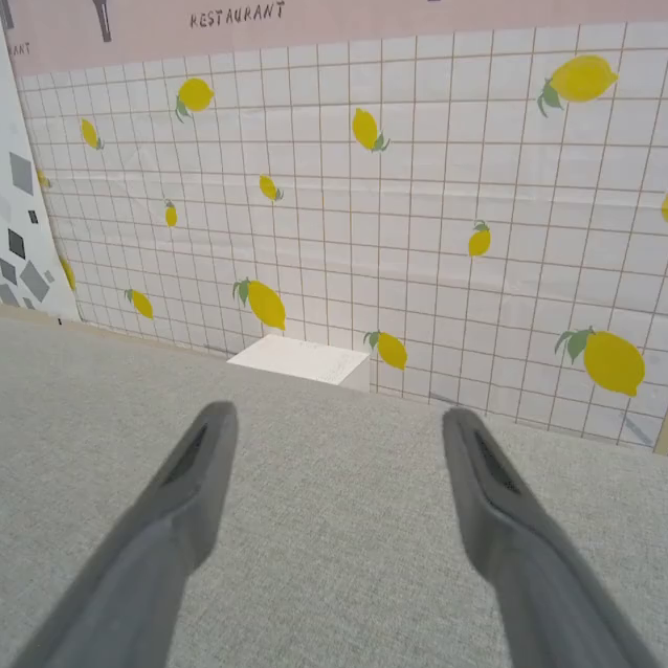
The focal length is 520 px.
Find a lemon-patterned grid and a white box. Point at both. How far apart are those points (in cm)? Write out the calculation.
Lemon-patterned grid: at (572, 175), depth ≈ 65.0 cm
White box: at (297, 358), depth ≈ 91.5 cm
Offset in the image plane ≈ 42.6 cm
Depth offset = 91.5 - 65.0 = 26.5 cm
Total distance = √(offset in the image plane² + depth offset²) = √(42.6² + 26.5²) = 50.2 cm
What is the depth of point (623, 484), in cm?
26.1
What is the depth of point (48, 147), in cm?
108.3
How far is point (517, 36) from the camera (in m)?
0.618
